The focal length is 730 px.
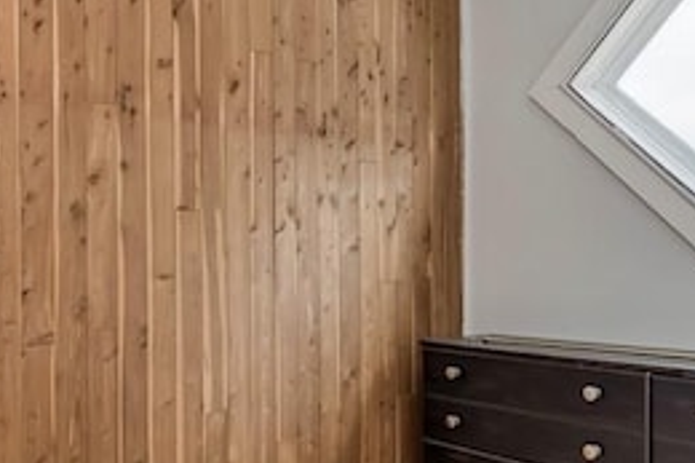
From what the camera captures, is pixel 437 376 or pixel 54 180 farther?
pixel 437 376

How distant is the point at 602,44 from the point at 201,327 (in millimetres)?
1630

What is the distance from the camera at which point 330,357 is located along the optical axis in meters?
2.48

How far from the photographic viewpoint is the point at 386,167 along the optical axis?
2.71 meters

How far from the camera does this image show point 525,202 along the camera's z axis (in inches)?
111

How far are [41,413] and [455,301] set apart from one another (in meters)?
1.67

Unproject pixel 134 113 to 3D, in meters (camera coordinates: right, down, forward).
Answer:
(-0.61, -0.33, 2.03)

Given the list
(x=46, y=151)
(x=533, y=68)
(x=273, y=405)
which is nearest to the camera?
(x=46, y=151)

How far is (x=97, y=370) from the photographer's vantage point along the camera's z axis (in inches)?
75.0

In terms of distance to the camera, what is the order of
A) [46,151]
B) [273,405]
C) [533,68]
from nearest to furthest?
[46,151], [273,405], [533,68]

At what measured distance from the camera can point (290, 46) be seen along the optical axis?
242 cm

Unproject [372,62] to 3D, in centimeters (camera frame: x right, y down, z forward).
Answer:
(7, -59, 268)

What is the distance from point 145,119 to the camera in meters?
2.05

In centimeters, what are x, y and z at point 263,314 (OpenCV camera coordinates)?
(-28, 26, 230)

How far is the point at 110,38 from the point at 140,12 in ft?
0.43

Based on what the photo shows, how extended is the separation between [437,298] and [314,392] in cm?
68

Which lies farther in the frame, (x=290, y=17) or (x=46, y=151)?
(x=290, y=17)

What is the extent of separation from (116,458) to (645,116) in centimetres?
203

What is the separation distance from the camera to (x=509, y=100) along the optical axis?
9.48ft

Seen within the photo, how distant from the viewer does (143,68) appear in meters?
2.05

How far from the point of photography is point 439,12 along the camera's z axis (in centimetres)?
295

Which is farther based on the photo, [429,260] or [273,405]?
[429,260]

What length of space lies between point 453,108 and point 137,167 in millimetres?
1399
